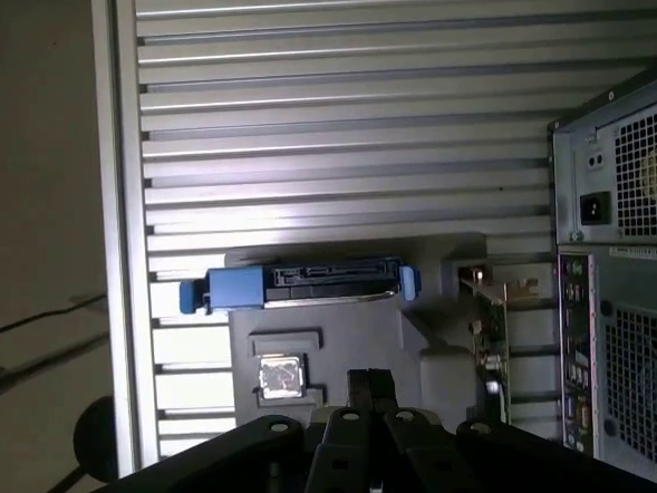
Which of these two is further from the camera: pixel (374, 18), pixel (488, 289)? pixel (374, 18)
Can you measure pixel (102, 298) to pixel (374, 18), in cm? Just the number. 110.8
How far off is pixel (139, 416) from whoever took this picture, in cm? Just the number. 37.8
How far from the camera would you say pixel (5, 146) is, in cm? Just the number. 120.4
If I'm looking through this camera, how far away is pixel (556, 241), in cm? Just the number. 35.9
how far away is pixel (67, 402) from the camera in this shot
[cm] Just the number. 120.6
